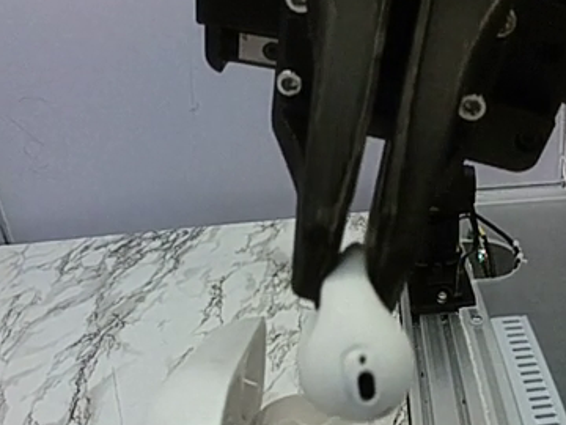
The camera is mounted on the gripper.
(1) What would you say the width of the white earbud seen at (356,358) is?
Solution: 1.2 cm
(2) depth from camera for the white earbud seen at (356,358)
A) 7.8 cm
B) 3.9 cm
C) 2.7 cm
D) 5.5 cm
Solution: D
